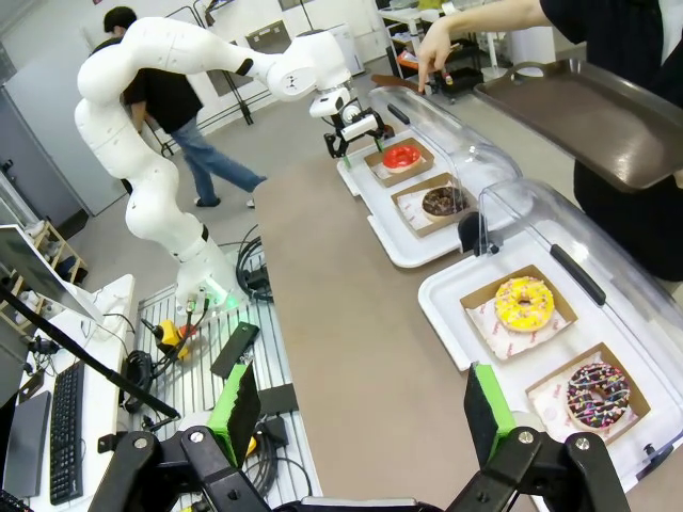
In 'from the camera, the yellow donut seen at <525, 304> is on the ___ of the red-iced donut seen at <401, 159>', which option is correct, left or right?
right
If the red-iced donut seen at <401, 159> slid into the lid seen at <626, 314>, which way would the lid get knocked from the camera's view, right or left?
right
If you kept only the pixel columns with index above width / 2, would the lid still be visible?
yes
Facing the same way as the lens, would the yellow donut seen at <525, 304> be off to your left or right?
right
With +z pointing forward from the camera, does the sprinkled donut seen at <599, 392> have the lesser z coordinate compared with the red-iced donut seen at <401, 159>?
yes
